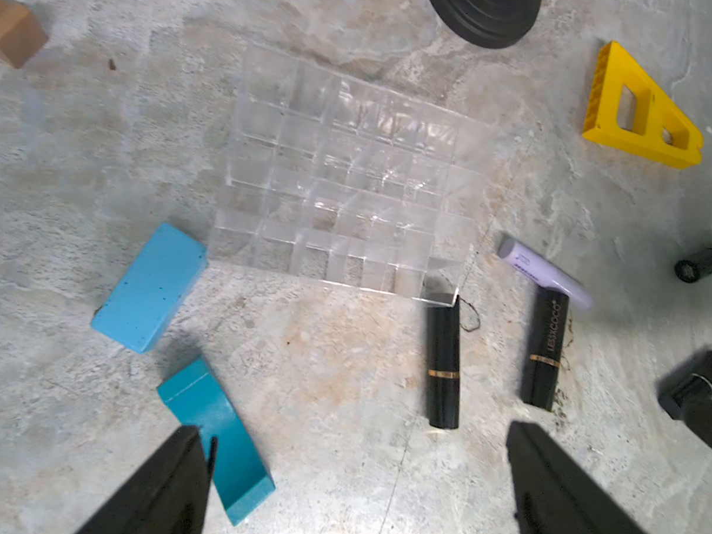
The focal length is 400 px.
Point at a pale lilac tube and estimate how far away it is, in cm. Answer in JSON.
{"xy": [516, 252], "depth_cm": 29.3}
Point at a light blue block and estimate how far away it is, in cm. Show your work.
Pixel: (136, 314)
Opposite edges: (126, 271), (178, 308)
Size in pixels = √((178 − 126)² + (308 − 271)²) = 64 px
Physical size ≈ 3.0 cm
Distance = focal length × physical size / size in pixels = 400 × 3.0 / 64 = 18.8 cm
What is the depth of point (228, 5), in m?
0.274
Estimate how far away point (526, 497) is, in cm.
8.4
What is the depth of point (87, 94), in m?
0.234
